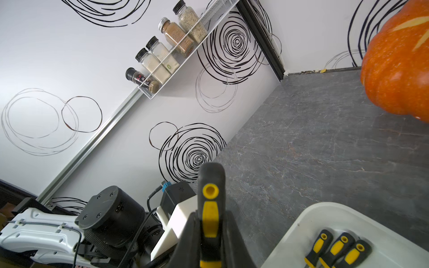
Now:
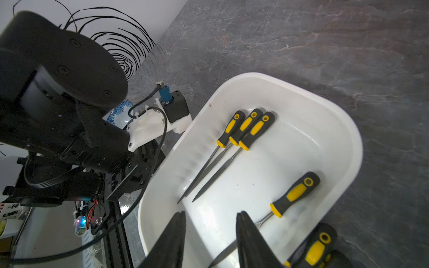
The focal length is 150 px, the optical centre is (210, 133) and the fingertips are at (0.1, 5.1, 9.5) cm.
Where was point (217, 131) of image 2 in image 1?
[304, 247]
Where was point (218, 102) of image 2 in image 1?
[305, 222]
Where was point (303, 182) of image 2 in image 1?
out of view
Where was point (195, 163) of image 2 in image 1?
out of view
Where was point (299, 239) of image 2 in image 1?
out of view
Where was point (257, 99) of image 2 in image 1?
[345, 223]
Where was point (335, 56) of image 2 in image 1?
[425, 190]
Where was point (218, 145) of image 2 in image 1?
[307, 264]
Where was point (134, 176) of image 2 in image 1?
out of view
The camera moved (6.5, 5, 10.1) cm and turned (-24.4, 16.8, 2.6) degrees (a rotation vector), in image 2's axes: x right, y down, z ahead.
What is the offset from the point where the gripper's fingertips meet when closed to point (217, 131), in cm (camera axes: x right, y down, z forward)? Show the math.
Same point in image 1: (304, 247)
Lens distortion: small, but non-square pixels can throw off triangulation
Depth ≈ 23.6 cm
Right of the camera = (x − centre x) × depth ÷ focal length = (217 − 210) × 23.6 ÷ 150 = 1.1 cm
Down from the camera = (y − centre y) × depth ÷ focal length = (131 − 133) × 23.6 ÷ 150 = -0.3 cm
From the fingertips = (right, down, depth) − fingertips = (1.1, -0.3, 23.6) − (0.1, 5.1, 9.5) = (1.0, -5.4, 14.1) cm
Would closing now pinch that exact spot? no
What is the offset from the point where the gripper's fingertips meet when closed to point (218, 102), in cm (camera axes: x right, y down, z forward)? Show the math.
Same point in image 1: (305, 222)
Lens distortion: small, but non-square pixels can throw off triangulation
Depth ≈ 21.2 cm
Right of the camera ≈ 1.2 cm
Down from the camera ≈ -4.1 cm
From the fingertips = (right, down, depth) − fingertips = (1.2, -4.1, 21.2) − (0.1, 5.1, 9.5) = (1.1, -9.2, 11.7) cm
Would closing now pinch that exact spot? no
